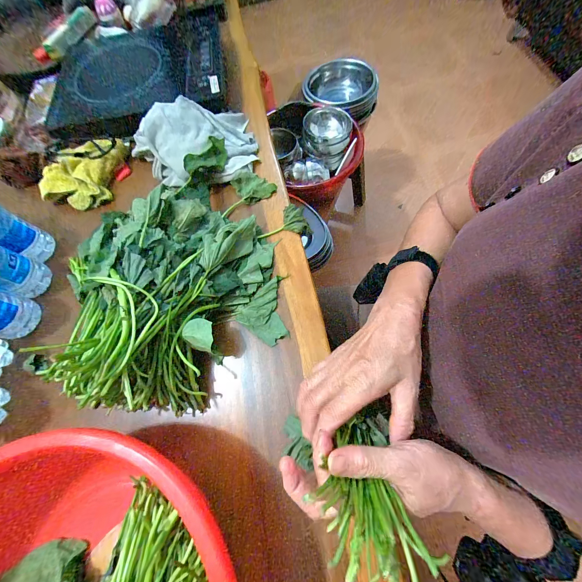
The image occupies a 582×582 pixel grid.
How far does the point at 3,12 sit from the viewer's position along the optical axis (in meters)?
0.666

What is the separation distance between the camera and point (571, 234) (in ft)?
0.599

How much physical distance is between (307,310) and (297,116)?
23.74 inches

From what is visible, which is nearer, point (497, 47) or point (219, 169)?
point (219, 169)

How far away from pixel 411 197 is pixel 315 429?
1.320 meters

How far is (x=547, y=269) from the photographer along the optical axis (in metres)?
0.194

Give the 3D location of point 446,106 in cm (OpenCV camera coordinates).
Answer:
(90.0, -106.9, 150.0)

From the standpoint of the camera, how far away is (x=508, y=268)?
0.210 metres

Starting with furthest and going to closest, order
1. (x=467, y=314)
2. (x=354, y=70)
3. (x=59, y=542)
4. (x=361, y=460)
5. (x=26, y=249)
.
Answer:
1. (x=354, y=70)
2. (x=26, y=249)
3. (x=59, y=542)
4. (x=467, y=314)
5. (x=361, y=460)

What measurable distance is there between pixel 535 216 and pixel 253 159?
41.9cm

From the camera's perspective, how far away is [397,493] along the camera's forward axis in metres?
0.189

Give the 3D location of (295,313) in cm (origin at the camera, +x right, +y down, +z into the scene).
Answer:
(0.7, 3.2, 36.9)

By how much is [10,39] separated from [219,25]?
1.986 feet

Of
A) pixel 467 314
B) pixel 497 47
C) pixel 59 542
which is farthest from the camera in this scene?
pixel 497 47

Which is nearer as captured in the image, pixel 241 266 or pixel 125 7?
pixel 241 266

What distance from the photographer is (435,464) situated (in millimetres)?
196

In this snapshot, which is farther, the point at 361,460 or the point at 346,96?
the point at 346,96

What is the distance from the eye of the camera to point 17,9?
661 millimetres

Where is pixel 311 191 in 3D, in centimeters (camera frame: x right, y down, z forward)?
(5.2, -25.6, 67.0)

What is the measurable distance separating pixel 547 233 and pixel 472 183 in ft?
0.398

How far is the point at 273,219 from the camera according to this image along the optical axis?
439 mm

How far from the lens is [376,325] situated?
26.5 cm

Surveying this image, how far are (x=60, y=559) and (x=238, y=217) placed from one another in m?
0.475
